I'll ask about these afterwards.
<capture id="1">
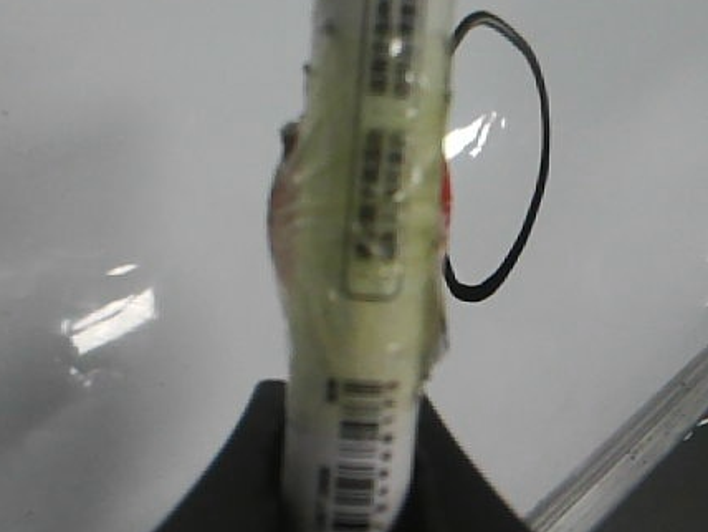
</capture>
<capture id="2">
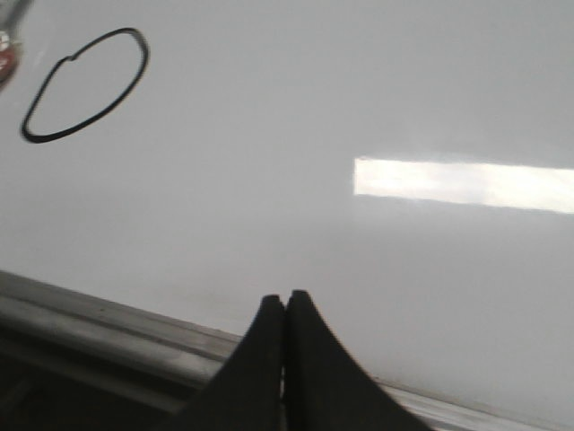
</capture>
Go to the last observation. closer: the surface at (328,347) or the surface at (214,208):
surface at (328,347)
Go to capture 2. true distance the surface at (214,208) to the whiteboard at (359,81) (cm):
10.4
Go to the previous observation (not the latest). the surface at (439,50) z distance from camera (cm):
7.6
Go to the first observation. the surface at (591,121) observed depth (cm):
26.4
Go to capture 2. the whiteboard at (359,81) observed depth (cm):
23.9
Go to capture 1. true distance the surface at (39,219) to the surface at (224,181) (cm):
4.1
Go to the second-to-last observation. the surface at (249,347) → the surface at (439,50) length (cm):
11.7
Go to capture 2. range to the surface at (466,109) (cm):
22.0
